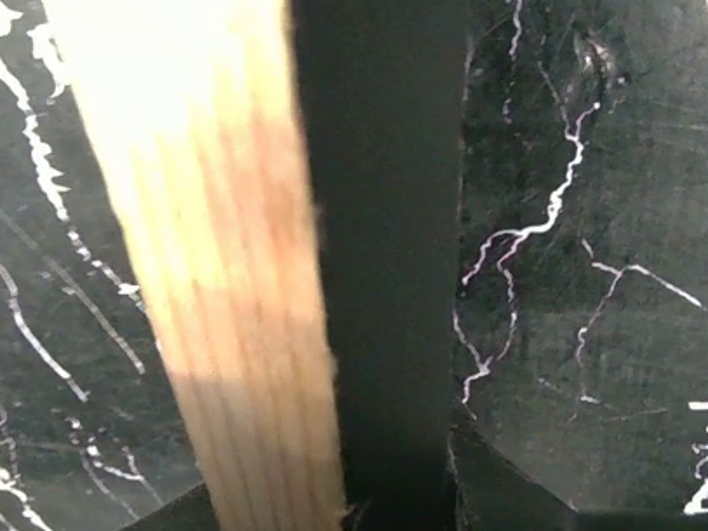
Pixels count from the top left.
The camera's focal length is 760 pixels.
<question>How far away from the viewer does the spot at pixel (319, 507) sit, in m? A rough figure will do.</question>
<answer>It's 0.07 meters away.</answer>
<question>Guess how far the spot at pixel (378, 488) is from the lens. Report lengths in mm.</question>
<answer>I'd estimate 70 millimeters.</answer>
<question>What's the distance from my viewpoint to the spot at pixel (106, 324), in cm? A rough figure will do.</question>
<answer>Estimated at 20 centimeters.</answer>
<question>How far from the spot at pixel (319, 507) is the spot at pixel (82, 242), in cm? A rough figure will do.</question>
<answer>That's roughly 13 centimeters.</answer>
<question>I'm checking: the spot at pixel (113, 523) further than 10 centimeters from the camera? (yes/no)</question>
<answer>yes</answer>
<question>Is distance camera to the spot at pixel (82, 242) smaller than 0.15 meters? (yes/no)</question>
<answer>no</answer>
